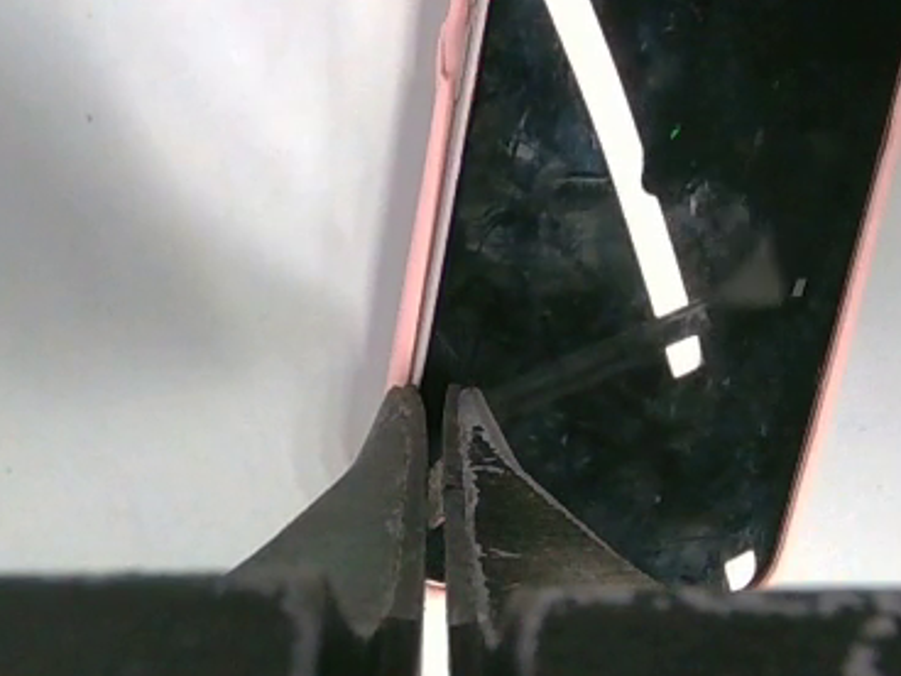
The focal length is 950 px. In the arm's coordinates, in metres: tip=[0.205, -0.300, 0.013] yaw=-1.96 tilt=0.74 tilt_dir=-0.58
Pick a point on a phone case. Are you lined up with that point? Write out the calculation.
Phone case: at (454, 77)
Where the gripper would land if lowered vertically: (427, 390)
Offset right in the image ≈ 0.002 m
Offset up in the image ≈ 0.050 m
Image right, in the arm's axes = (cos(yaw), sin(yaw)) = (cos(-1.96), sin(-1.96)) = (-0.379, -0.925)
Image up, in the arm's axes = (-sin(yaw), cos(yaw)) = (0.925, -0.379)
Move = offset right · image right + offset up · image up = 0.002 · (-0.379, -0.925) + 0.050 · (0.925, -0.379) = (0.045, -0.021) m
Goal = tip + move = (0.205, -0.300) + (0.045, -0.021) = (0.250, -0.321) m
Length of the move = √(0.045² + (-0.021)²) = 0.050 m
Lined up (within 0.02 m)? 0.050 ≥ 0.02, so no
